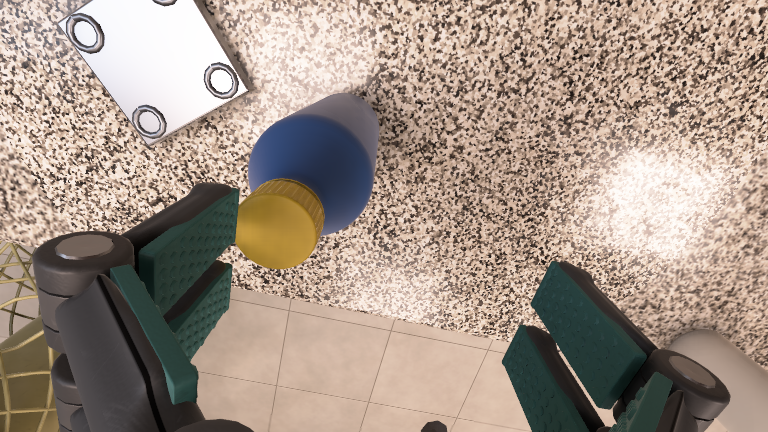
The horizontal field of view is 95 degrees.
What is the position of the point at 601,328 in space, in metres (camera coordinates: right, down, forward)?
(0.061, 0.032, 0.100)

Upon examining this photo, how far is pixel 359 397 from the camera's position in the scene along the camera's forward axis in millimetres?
1711

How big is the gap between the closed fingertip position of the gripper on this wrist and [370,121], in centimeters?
19.0

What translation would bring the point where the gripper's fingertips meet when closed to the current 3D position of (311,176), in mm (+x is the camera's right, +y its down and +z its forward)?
(-35, -44, 34)

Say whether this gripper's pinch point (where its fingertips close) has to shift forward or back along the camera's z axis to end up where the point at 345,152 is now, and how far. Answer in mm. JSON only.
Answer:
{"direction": "forward", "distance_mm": 54}

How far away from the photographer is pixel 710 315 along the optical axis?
471 millimetres

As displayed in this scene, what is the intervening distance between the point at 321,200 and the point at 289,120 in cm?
5.5

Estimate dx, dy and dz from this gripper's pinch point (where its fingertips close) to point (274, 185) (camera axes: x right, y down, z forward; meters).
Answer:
(-0.045, -0.038, 0.010)

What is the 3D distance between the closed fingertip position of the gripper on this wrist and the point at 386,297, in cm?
34.0

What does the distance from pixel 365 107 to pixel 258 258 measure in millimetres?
217

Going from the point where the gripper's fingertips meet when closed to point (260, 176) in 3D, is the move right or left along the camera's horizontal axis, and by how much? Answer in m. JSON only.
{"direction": "left", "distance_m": 0.062}

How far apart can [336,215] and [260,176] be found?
0.043 meters

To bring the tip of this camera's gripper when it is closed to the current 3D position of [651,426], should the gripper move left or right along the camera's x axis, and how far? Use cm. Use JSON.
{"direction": "right", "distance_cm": 5.0}

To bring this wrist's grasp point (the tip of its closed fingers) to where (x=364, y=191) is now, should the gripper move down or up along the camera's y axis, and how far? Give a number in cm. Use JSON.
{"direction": "up", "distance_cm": 4.0}

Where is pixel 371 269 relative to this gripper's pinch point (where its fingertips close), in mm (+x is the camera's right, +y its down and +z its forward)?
(-16, 42, 314)

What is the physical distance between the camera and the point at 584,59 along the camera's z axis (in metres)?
0.352

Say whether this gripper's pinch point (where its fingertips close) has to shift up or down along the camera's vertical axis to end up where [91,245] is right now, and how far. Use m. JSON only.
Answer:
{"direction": "up", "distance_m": 0.020}

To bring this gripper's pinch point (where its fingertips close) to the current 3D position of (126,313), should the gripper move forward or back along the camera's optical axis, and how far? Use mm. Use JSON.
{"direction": "back", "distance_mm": 73}

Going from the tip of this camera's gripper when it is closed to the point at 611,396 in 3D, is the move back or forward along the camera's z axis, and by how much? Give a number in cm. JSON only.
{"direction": "back", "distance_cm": 4.1}

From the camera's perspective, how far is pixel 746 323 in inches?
18.74
